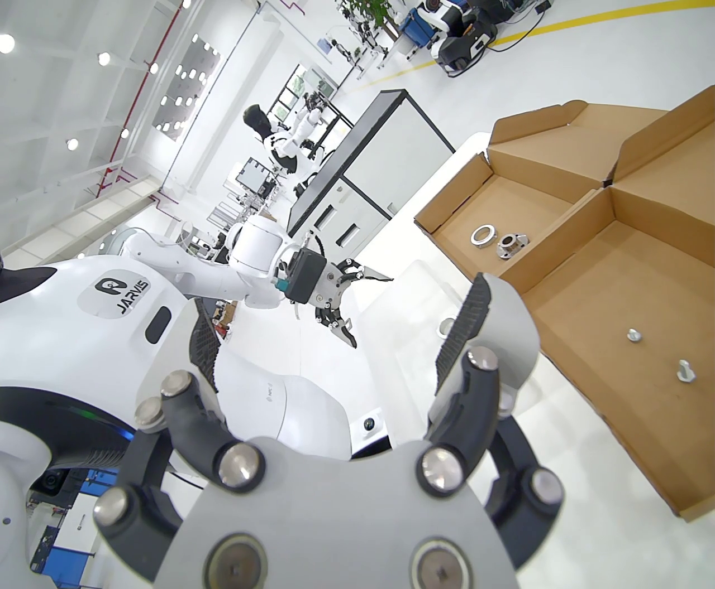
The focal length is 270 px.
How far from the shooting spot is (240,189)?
4966 millimetres

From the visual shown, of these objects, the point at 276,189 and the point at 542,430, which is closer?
the point at 542,430

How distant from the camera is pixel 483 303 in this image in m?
0.09

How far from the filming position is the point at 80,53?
10.228ft

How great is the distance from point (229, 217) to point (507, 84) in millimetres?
4432

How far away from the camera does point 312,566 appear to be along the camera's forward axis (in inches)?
1.71

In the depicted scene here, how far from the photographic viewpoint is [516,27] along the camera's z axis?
8.234 ft

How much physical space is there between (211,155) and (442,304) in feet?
18.64

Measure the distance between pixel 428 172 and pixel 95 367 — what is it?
114.6 centimetres

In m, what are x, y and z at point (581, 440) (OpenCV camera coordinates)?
(0.274, 0.183, 0.282)

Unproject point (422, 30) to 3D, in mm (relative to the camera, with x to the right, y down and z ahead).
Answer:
(1144, -3686, 3696)

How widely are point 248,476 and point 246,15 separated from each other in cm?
587.7

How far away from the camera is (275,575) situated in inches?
1.70

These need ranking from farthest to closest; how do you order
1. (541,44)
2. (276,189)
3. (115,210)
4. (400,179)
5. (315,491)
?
1. (115,210)
2. (276,189)
3. (541,44)
4. (400,179)
5. (315,491)

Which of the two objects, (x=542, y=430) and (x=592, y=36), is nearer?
(x=542, y=430)

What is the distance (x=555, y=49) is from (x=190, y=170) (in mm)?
5649

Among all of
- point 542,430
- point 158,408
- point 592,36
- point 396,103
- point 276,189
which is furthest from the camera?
point 276,189

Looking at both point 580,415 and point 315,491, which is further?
point 580,415

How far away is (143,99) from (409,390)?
20.633 ft

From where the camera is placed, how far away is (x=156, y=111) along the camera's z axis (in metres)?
4.63

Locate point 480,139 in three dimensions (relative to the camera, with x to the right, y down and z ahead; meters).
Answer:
(0.397, -0.418, 0.756)

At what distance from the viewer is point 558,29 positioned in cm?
195.1

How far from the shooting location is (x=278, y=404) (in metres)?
0.49
